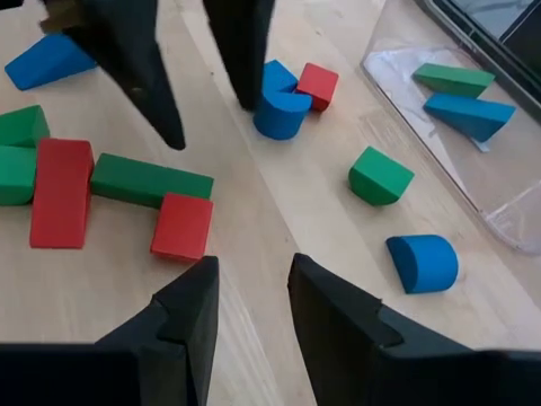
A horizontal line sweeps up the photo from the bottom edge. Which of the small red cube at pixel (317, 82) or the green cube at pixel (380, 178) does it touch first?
The green cube

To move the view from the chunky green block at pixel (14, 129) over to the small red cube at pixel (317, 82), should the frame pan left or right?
Right

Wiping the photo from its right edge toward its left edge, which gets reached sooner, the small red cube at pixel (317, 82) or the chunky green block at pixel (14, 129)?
The small red cube

